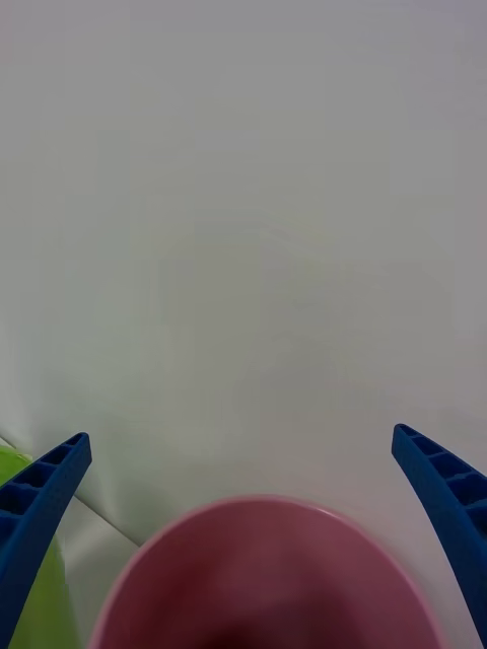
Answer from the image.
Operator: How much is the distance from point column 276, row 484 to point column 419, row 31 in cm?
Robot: 29.2
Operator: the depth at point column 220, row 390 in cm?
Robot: 31.2
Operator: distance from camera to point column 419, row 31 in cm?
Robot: 17.3
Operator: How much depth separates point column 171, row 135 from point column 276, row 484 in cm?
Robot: 5.2
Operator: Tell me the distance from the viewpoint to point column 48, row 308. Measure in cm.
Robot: 41.6
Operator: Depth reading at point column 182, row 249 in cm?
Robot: 28.6
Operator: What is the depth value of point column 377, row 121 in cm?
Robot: 19.1
